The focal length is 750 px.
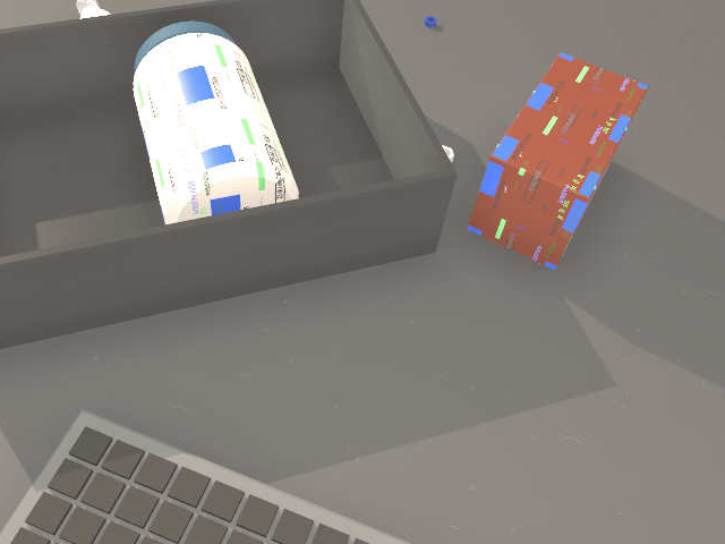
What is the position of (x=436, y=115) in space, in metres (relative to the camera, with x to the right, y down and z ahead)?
(0.057, -0.122, 0.583)

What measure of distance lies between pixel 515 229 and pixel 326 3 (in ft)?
0.72

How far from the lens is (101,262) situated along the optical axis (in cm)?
39.8

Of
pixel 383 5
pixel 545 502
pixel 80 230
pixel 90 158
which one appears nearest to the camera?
pixel 545 502

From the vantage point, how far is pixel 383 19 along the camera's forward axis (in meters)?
0.65

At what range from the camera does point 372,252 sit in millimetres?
476

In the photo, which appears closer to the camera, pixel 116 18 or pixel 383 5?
pixel 116 18

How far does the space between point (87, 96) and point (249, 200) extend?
194 millimetres

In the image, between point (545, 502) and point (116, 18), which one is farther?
point (116, 18)

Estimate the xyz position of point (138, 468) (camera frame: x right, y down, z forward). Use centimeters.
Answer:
(-11.5, 10.1, 37.9)

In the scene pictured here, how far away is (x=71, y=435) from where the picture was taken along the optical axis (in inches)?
15.20

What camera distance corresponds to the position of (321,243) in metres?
0.45

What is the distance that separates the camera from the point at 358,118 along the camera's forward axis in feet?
1.86

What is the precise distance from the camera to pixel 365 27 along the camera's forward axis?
0.52m

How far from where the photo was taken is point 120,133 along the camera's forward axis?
53.7 cm

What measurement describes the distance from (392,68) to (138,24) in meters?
0.18

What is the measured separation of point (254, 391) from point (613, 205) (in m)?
0.29
